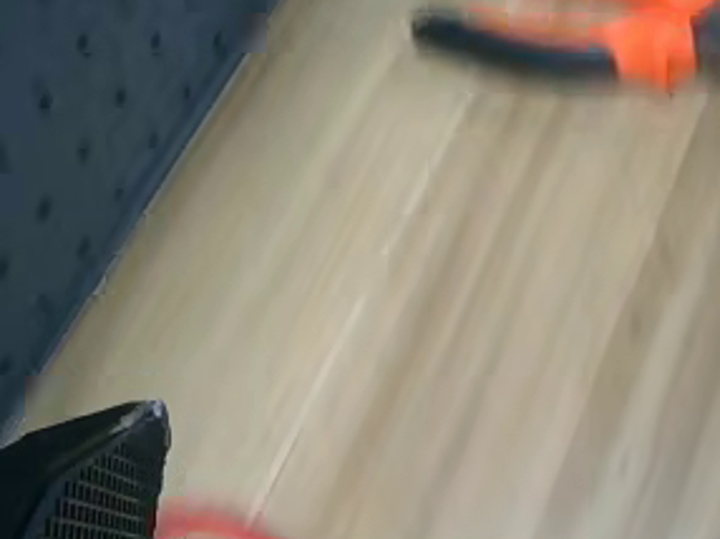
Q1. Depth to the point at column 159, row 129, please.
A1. ~36.7 cm

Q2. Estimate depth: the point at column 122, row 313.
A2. ~33.8 cm

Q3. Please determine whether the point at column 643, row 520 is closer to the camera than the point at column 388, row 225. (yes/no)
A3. yes

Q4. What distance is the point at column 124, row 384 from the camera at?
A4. ~32.1 cm

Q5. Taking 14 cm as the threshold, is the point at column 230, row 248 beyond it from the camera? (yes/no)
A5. yes

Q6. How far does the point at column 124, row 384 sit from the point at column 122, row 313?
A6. ~2.8 cm

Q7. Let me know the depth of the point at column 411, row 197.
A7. ~32.3 cm

